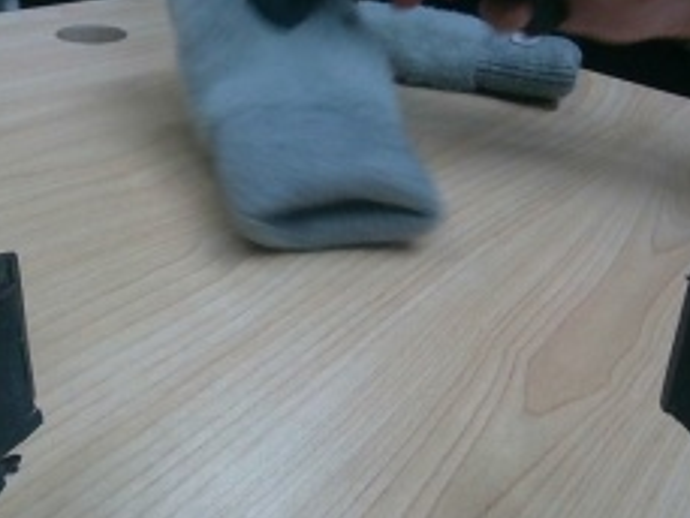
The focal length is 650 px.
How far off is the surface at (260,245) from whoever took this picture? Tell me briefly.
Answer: Relative to the camera, the surface at (260,245) sits at a depth of 25.0cm.
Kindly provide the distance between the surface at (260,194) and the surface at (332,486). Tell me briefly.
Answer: Taking depth into account, the surface at (260,194) and the surface at (332,486) are 11.6cm apart.
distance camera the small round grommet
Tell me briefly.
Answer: The depth of the small round grommet is 45.6cm.
